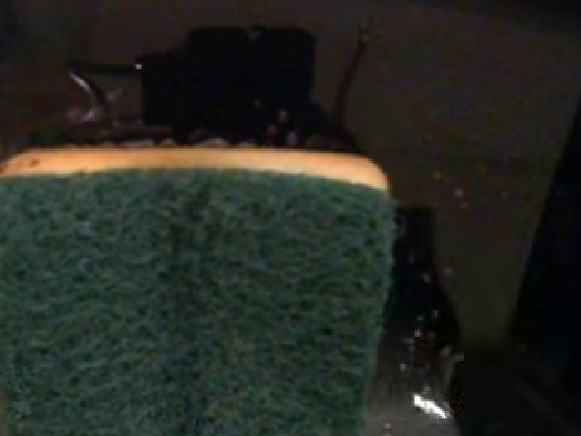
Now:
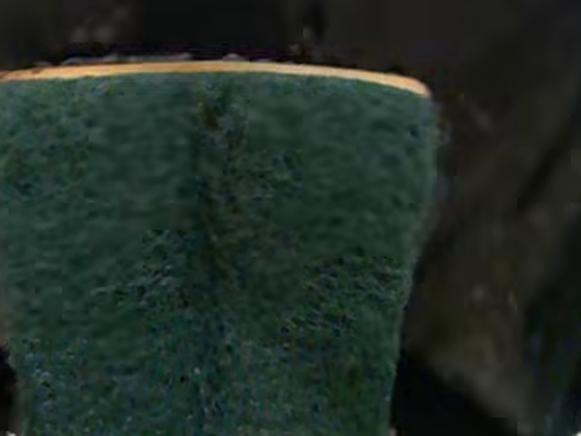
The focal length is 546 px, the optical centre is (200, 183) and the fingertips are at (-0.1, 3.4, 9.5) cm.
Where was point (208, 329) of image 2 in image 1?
[190, 402]
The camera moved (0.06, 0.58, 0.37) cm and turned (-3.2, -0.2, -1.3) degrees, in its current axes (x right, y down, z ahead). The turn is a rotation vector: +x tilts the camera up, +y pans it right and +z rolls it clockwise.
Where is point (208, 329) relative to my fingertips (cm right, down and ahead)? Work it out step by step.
Same point in image 1: (190, 402)
Lens distortion: small
With the camera's turn undone = (190, 402) rotated by (3.2, 0.2, 1.3) degrees = (188, 367)
Shift in y = 367 − 329 = 38 px
Pixels from centre = 367 − 183 = 184 px
Depth = (focal length × move down − pixels from centre × move ahead) / shift = (546 × 0.58 − 184 × 0.37) / 38 = (316.68 − 68.08) / 38 = 248.6 / 38 = 6.5 cm
Right of the camera = (x − centre x) × depth / focal length = (208 − 200) × 6.5 / 546 = 0.1 cm
Down from the camera = (y − centre y) × depth / focal length = (329 − 183) × 6.5 / 546 = 1.7 cm
From the fingertips = (right, down, depth) − fingertips = (0.1, 1.7, 6.5) − (-0.1, 3.4, 9.5) = (0.2, -1.7, -3.0) cm
Would closing now pinch that exact spot? no
